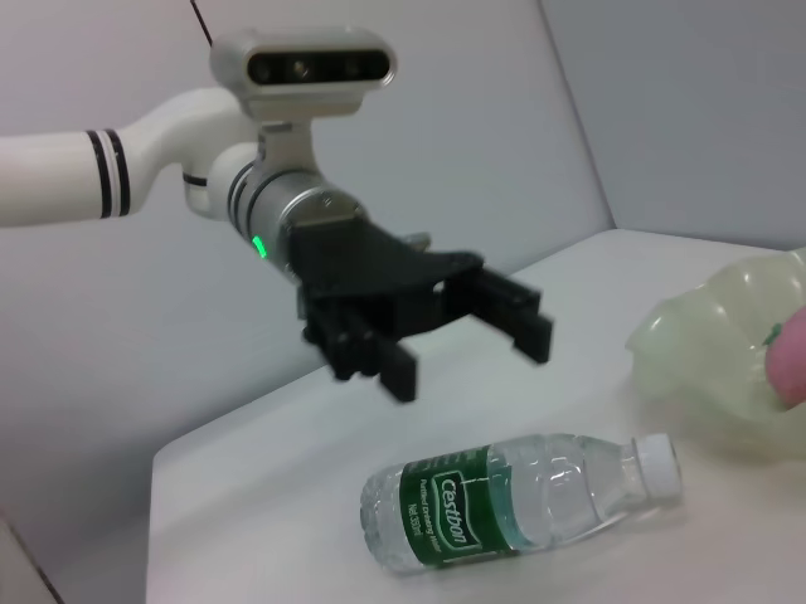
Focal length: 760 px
<question>Tell me the width of the bottle in the real world. In cm, please.</question>
<answer>Around 6 centimeters, I'd say.</answer>
<question>What's the physical length of the bottle? In cm, please.</question>
<answer>Maybe 18 centimeters.</answer>
<question>Checking: how far is the bottle from my camera right now? In cm, please.</question>
<answer>Approximately 41 centimeters.</answer>
